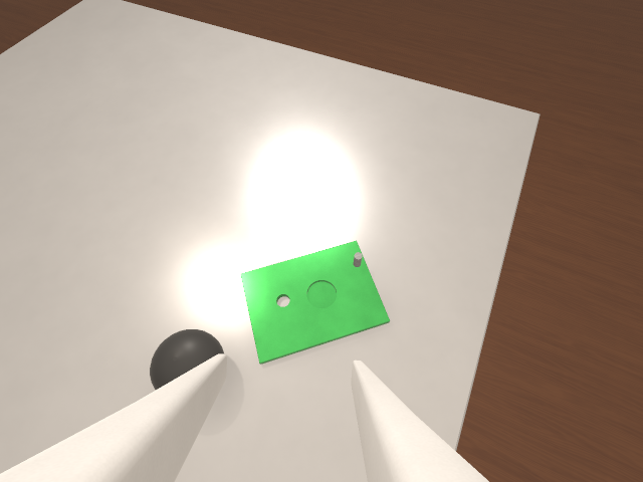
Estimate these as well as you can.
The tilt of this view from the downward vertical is 29°.
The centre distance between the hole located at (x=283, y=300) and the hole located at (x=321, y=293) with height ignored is 44 millimeters.
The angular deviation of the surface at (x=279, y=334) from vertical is 90°.
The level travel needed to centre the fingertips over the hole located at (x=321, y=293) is 108 millimeters.
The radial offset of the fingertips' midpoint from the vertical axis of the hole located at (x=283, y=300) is 105 millimeters.
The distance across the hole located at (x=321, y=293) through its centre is 34 millimeters.
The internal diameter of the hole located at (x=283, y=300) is 15 millimeters.
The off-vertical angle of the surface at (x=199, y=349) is 53°.
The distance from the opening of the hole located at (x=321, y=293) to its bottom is 5 millimeters.
